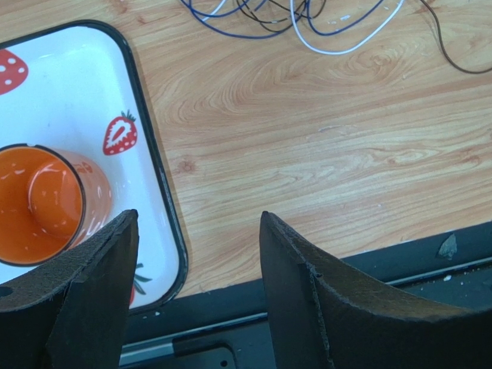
**Question:** Want the strawberry-print tray @ (45, 90) farther from the image centre? Push it from which side, right or left? Return JSON.
**Answer:** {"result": "right"}

**Question:** Does the right half of the photo contain more or less of the strawberry-print tray @ (45, 90) than the left half? Return JSON.
**Answer:** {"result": "less"}

